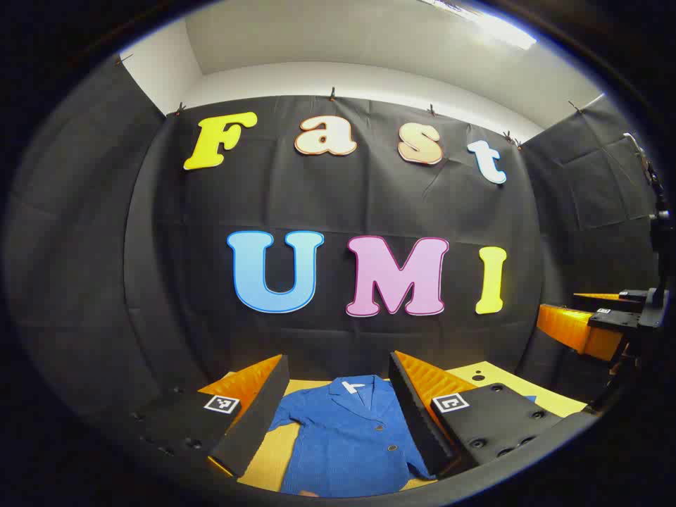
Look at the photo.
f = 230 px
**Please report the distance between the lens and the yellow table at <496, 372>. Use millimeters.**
around 615 mm

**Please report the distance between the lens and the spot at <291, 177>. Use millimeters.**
around 730 mm

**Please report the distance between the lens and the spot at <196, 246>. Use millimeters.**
around 702 mm

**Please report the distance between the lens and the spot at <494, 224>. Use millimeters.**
around 748 mm

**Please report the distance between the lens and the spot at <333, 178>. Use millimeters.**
around 735 mm

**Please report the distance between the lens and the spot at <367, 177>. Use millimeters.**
around 739 mm

